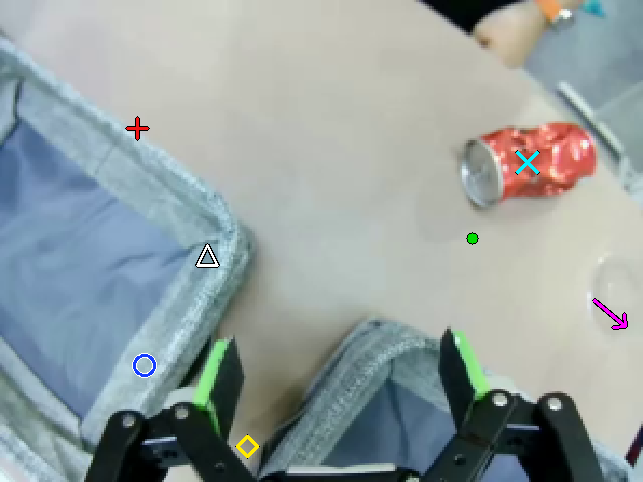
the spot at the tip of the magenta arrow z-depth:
27.9 cm.
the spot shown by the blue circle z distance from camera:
22.2 cm.
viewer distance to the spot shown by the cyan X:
23.2 cm.
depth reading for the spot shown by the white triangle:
23.3 cm.
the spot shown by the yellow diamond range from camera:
23.2 cm.
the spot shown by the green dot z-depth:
26.9 cm.
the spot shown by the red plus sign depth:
25.0 cm.
